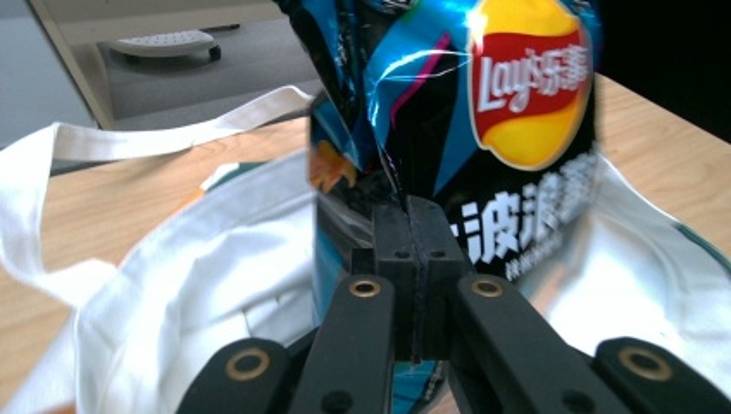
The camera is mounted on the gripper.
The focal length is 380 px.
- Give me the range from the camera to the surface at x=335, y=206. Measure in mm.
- ~130 millimeters
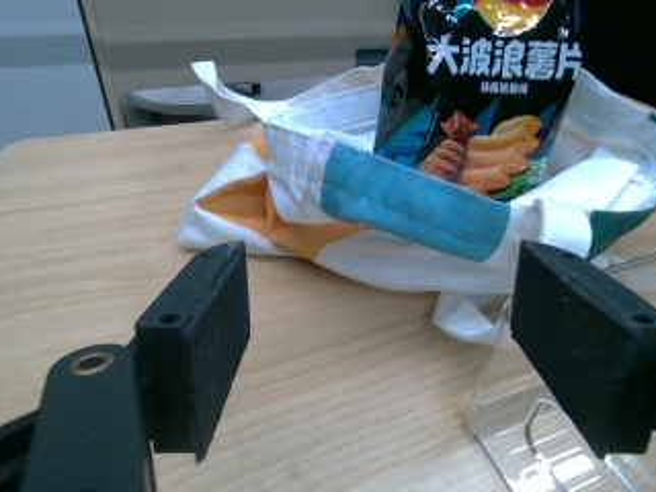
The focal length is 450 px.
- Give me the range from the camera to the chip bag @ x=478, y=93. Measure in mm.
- ~286 millimeters
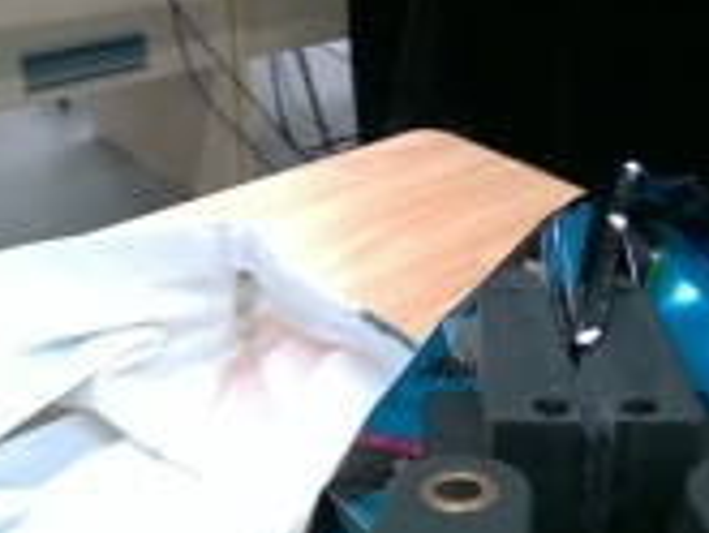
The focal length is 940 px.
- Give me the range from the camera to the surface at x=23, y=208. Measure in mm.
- ~1973 millimeters
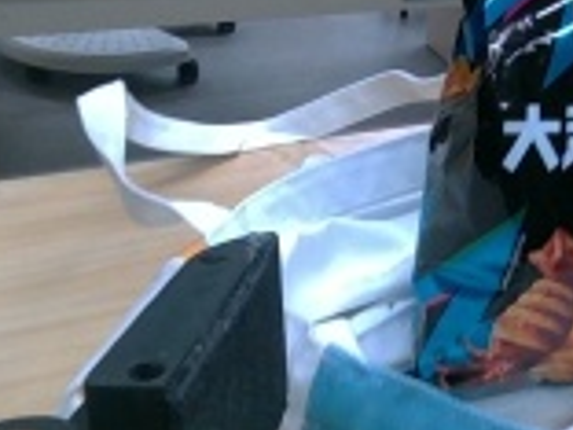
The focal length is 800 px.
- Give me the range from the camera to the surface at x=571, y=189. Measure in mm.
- ~271 millimeters
